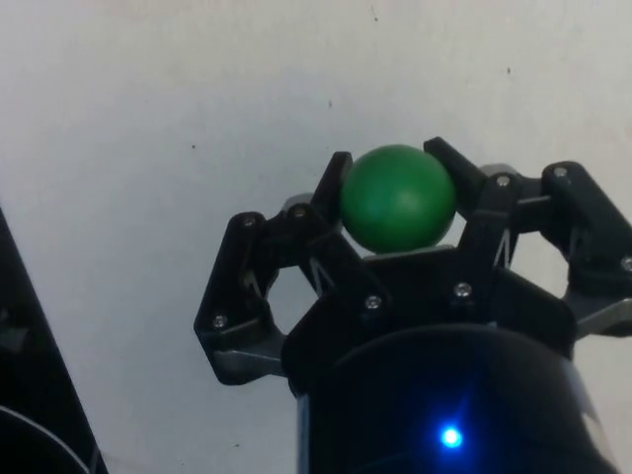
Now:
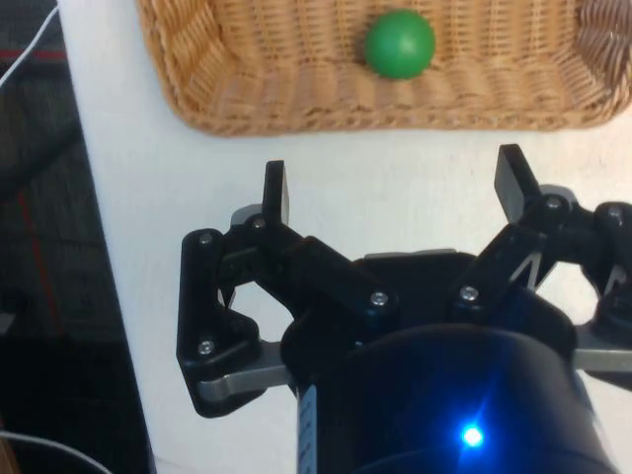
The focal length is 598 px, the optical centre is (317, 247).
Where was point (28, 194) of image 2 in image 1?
hidden
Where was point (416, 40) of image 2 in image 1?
out of view
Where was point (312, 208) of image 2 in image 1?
[166, 57]
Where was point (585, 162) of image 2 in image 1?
out of view
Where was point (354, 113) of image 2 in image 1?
out of view
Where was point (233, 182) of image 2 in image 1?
[76, 35]
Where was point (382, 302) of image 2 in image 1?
moved
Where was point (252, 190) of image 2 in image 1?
[97, 42]
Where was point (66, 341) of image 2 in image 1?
hidden
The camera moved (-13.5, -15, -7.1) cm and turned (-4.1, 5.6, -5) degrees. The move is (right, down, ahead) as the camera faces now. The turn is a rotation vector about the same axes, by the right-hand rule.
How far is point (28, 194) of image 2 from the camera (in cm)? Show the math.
Same point in image 1: hidden, so can't triangulate
Depth by eye: about 143.7 cm
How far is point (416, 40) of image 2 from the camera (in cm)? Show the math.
Same point in image 1: out of view, so can't triangulate
Depth by eye: about 36.3 cm
